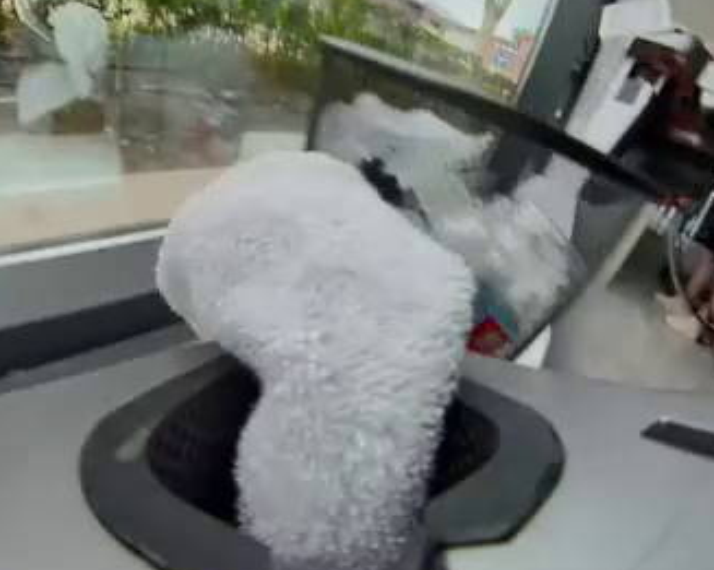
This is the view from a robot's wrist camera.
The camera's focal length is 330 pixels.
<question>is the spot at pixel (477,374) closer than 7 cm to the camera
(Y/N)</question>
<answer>N</answer>
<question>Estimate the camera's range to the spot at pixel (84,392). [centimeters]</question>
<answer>6.8 cm</answer>
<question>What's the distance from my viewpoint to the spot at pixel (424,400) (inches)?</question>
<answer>2.9 in</answer>
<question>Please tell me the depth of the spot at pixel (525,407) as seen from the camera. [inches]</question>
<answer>3.1 in</answer>
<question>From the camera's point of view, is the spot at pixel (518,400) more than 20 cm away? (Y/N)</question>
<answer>N</answer>
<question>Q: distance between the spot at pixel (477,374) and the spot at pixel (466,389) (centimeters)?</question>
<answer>0.8 cm</answer>
